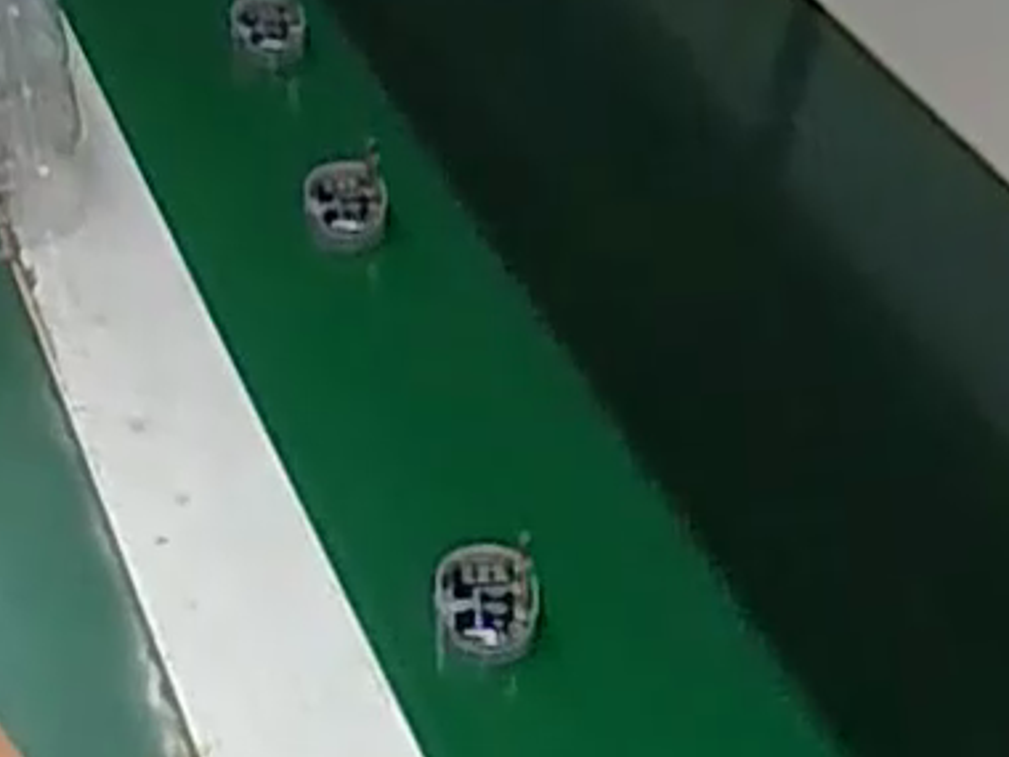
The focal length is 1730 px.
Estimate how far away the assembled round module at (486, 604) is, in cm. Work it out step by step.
Edge pixels: (486, 541), (486, 666)
Actual size ≈ 3.2 cm
Size in pixels = 666 − 541 = 125 px
Distance = focal length × actual size / size in pixels = 1730 × 3.2 / 125 = 44.3 cm
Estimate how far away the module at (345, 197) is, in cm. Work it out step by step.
Edge pixels: (348, 157), (348, 252)
Actual size ≈ 3.0 cm
Size in pixels = 252 − 157 = 95 px
Distance = focal length × actual size / size in pixels = 1730 × 3.0 / 95 = 54.6 cm
